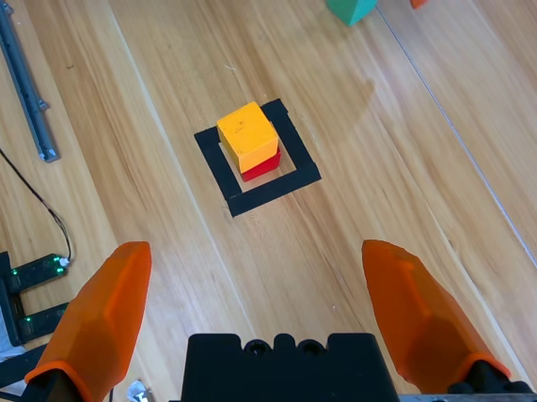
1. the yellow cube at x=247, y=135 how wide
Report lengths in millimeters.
43
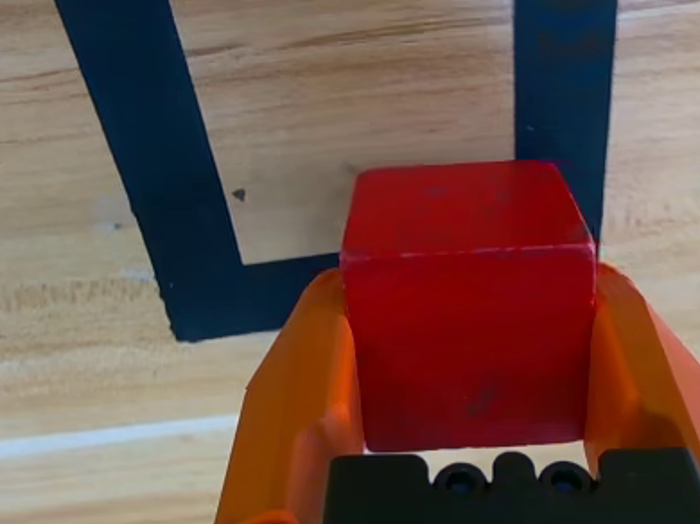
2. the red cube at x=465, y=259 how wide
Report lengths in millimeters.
39
